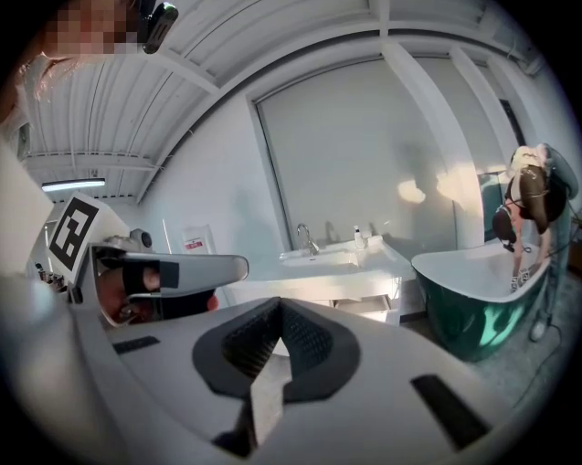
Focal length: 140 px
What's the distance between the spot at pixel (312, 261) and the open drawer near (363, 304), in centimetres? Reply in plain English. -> The spot at pixel (312, 261) and the open drawer near (363, 304) are 41.9 centimeters apart.
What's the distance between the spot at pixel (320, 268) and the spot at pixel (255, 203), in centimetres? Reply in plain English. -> The spot at pixel (320, 268) and the spot at pixel (255, 203) are 74.6 centimeters apart.
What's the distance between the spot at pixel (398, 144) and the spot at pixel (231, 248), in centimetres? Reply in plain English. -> The spot at pixel (398, 144) and the spot at pixel (231, 248) are 174.4 centimeters apart.
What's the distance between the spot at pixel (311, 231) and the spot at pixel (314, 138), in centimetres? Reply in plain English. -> The spot at pixel (311, 231) and the spot at pixel (314, 138) are 79.5 centimeters apart.
